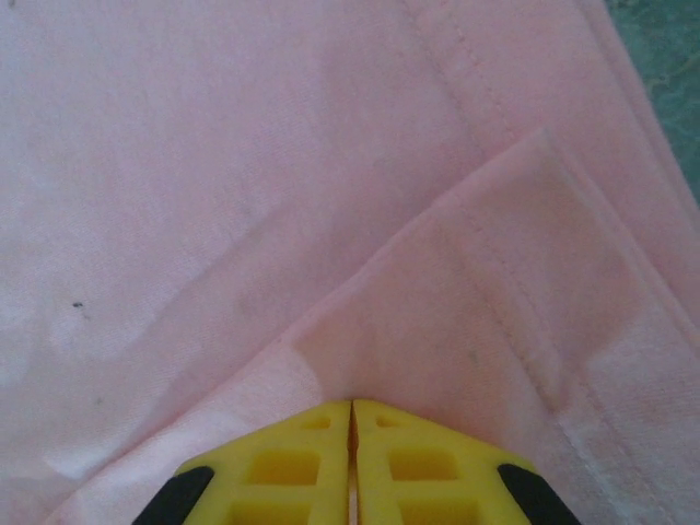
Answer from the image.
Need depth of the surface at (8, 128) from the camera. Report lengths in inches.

4.6

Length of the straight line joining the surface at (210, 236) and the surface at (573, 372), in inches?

3.2

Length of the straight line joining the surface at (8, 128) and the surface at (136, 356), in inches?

2.9

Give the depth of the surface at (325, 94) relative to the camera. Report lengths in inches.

3.4

